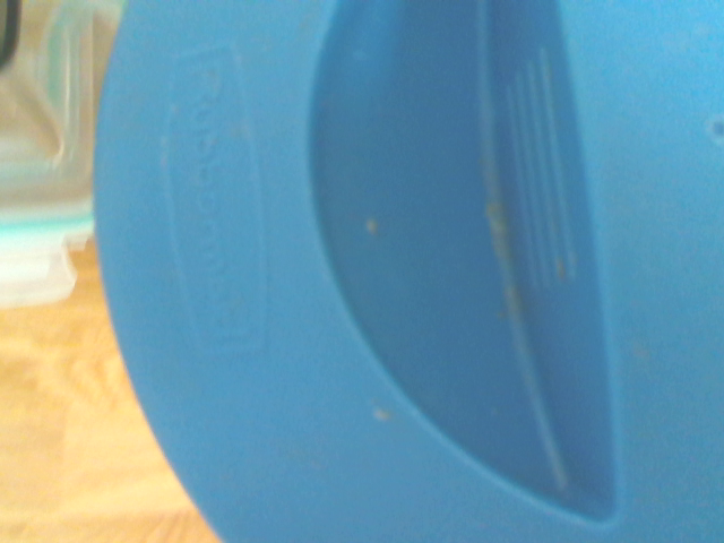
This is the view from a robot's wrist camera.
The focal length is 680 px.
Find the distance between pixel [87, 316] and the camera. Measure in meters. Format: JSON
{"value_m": 0.337}
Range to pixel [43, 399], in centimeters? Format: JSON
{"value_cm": 32.7}
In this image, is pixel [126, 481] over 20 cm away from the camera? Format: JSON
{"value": true}
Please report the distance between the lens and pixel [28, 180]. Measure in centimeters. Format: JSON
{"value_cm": 28.2}
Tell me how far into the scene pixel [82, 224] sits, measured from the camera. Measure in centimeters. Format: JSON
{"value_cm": 27.9}
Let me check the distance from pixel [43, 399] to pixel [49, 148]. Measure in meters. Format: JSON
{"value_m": 0.120}
